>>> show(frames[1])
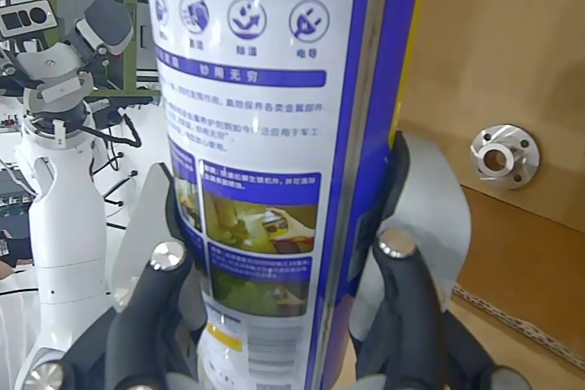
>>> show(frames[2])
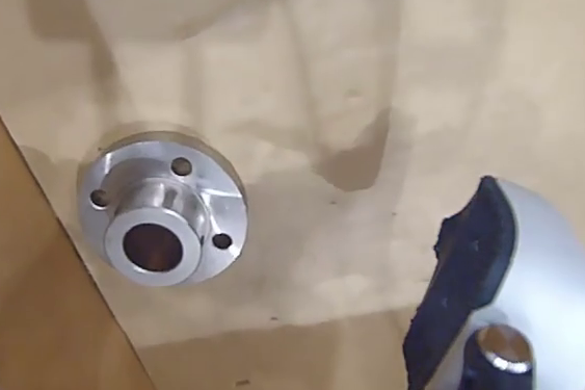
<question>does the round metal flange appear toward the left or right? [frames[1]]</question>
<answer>Right</answer>
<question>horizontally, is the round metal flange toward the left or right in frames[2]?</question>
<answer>Left</answer>
